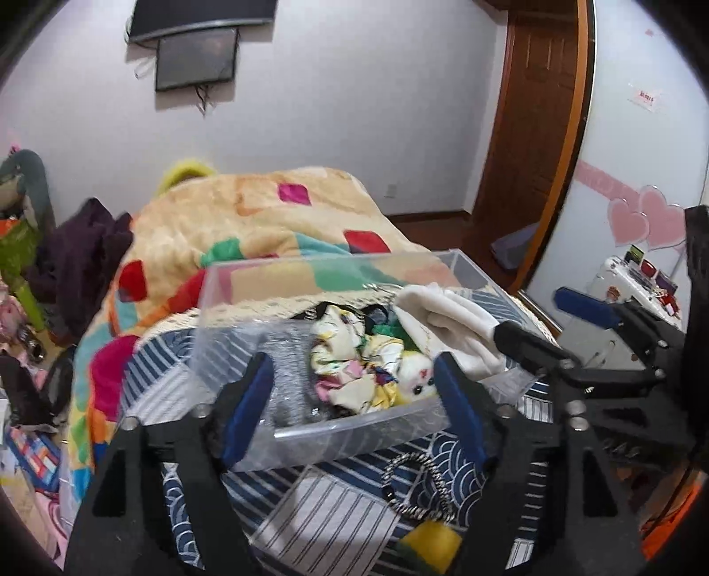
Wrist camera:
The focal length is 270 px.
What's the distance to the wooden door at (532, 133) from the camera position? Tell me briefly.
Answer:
Close to 1.422 m.
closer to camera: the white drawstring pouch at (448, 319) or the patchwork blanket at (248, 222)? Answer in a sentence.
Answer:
I'd say the white drawstring pouch.
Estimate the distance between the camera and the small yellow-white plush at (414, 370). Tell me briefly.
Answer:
Close to 0.187 m.
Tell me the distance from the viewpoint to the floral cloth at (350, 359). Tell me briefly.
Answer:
0.159 m from the camera.
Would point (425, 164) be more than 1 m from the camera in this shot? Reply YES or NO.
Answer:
YES
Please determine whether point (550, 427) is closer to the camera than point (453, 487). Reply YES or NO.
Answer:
YES
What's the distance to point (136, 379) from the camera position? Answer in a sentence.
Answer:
It's 0.183 m away.
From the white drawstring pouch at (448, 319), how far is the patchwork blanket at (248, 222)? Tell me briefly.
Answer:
About 0.498 m.
